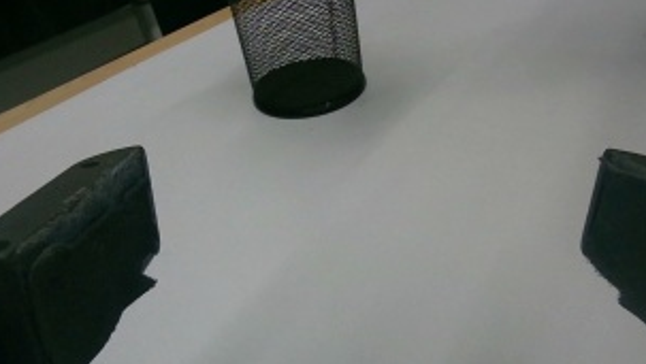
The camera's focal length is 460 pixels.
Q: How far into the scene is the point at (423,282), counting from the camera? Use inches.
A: Approx. 7.5 inches
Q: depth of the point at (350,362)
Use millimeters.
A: Approx. 167 millimeters
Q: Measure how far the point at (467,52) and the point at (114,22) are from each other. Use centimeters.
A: Approx. 171.2 centimeters
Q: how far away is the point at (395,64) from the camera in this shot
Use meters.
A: Approx. 0.361 meters
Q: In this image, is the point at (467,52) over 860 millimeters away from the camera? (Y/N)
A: N
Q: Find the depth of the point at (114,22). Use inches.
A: Approx. 68.5 inches
